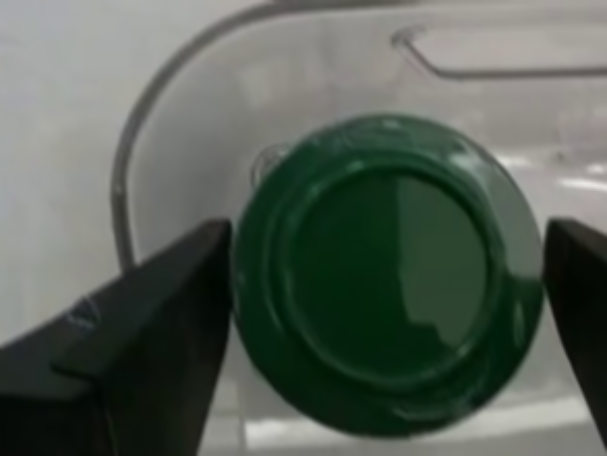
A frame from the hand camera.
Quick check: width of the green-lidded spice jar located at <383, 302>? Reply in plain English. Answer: Close to 1.7 inches.
